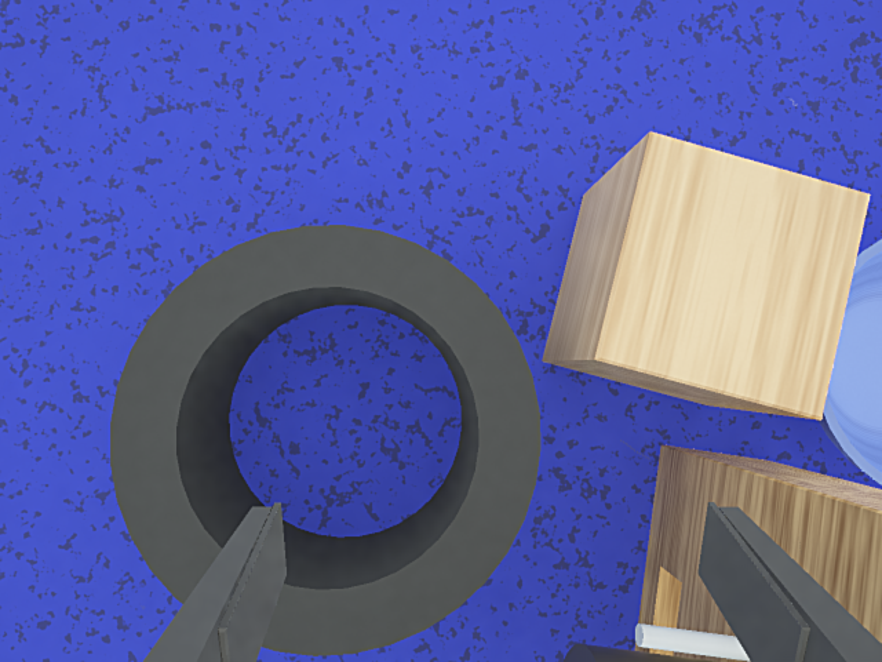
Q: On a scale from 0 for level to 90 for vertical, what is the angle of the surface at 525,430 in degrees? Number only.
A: 0
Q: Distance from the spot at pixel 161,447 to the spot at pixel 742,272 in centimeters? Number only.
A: 15
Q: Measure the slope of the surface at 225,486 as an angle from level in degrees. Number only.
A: 90
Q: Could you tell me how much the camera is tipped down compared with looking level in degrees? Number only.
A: 85
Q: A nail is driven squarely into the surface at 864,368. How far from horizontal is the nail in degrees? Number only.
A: 90
